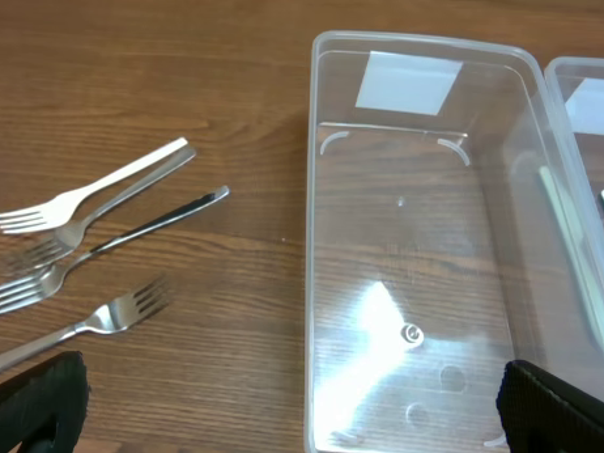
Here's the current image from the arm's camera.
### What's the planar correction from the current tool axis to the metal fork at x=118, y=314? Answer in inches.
Move the gripper 5.2 in left and 5.0 in down.

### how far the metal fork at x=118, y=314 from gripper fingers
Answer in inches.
Around 10.2 in, I'd say.

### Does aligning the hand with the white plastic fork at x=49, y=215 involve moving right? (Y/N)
N

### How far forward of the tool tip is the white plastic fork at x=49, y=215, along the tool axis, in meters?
I'd say 0.244 m.

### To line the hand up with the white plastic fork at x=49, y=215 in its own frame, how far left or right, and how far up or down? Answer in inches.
It's 8.0 in left and 2.9 in down.

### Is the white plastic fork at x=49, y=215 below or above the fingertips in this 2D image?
In the 2D image, the white plastic fork at x=49, y=215 is above the fingertips.

